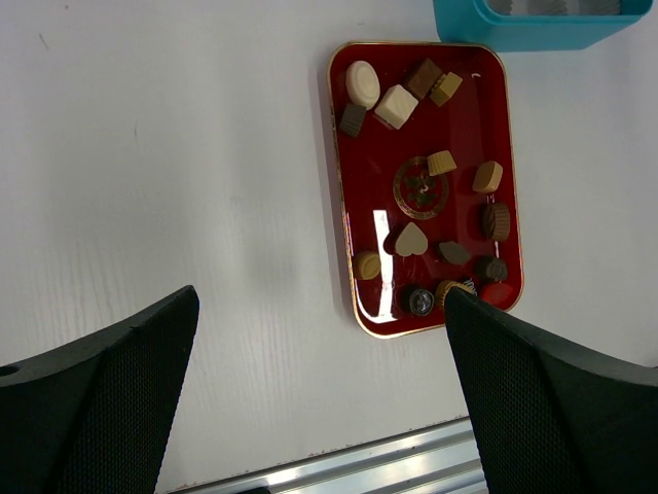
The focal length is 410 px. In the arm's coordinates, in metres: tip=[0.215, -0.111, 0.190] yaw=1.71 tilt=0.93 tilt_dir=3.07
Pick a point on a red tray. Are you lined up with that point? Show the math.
Red tray: pixel (343, 175)
Spot straight below the gripper: (261, 276)
Gap right in the image ≈ 0.066 m
Gap up in the image ≈ 0.083 m
Image right, in the arm's axes = (cos(yaw), sin(yaw)) = (cos(1.71), sin(1.71)) = (-0.139, 0.990)
Image up, in the arm's axes = (-sin(yaw), cos(yaw)) = (-0.990, -0.139)
Move = gap right × image right + gap up × image up = 0.066 × (-0.139, 0.990) + 0.083 × (-0.990, -0.139) = (-0.091, 0.054) m
Target = tip + move = (0.215, -0.111) + (-0.091, 0.054) = (0.124, -0.057) m
Length of the move = √((-0.091)² + 0.054²) = 0.106 m
Lined up (within 0.02 m)? 0.106 ≥ 0.02, so no
